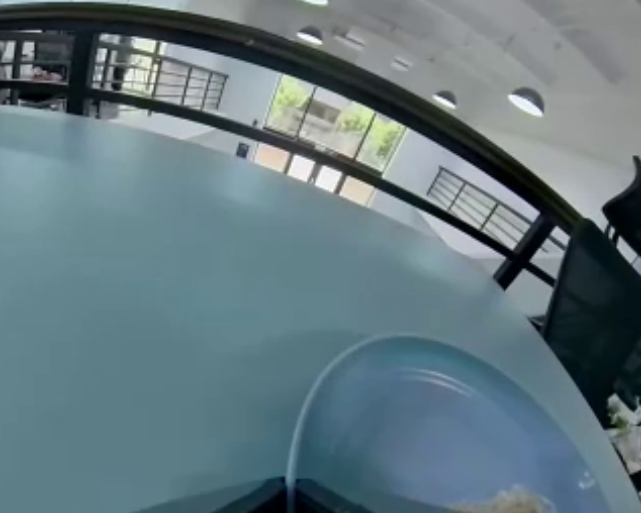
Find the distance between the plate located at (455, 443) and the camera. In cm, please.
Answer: About 15.7 centimeters.
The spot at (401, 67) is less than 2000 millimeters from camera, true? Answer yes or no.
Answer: No.
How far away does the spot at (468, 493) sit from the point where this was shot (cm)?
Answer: About 13.2 centimeters.
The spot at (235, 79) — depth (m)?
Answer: About 5.946 meters.
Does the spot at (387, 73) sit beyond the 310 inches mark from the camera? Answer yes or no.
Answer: No.
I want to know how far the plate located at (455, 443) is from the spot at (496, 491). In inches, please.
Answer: About 1.7 inches.
